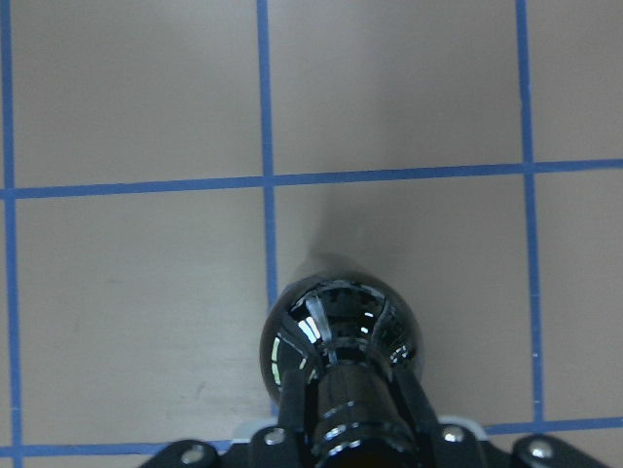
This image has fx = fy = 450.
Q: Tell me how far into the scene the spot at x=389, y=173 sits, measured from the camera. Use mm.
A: The camera is 417 millimeters from the spot at x=389, y=173.
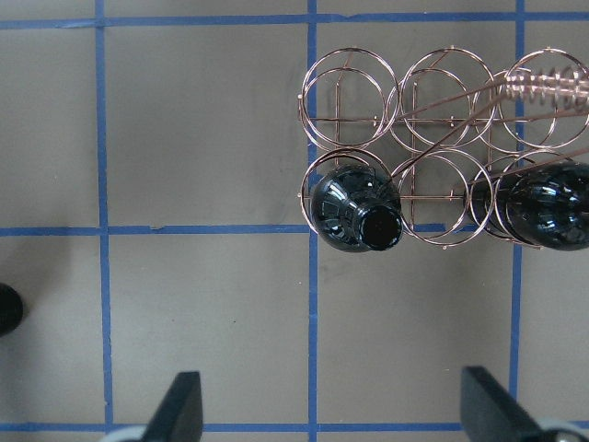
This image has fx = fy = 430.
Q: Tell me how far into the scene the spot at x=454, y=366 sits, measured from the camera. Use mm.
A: The camera is 501 millimeters from the spot at x=454, y=366.
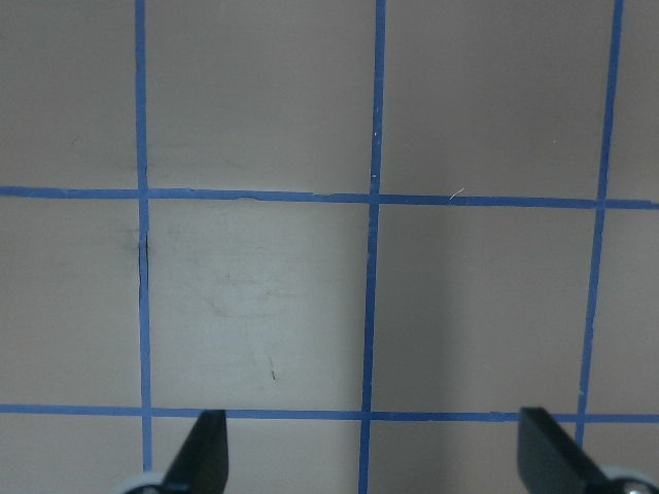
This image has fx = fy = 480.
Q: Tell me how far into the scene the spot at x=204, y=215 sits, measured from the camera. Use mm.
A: The camera is 498 millimeters from the spot at x=204, y=215.
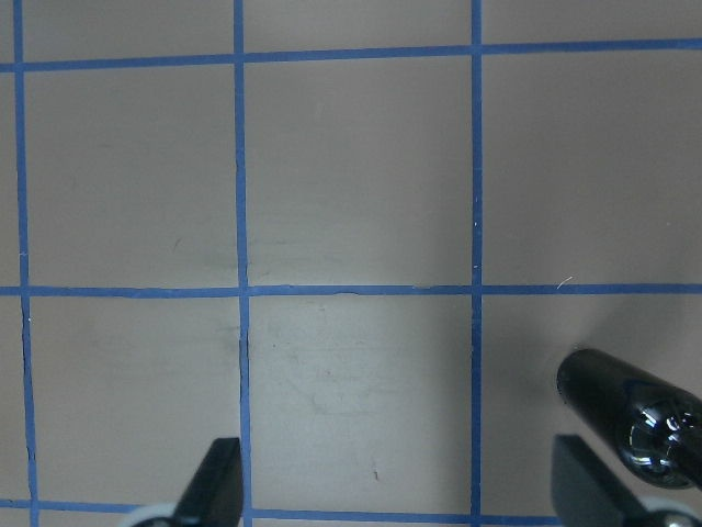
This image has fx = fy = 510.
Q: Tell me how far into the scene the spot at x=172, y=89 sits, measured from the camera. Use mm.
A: The camera is 526 millimeters from the spot at x=172, y=89.
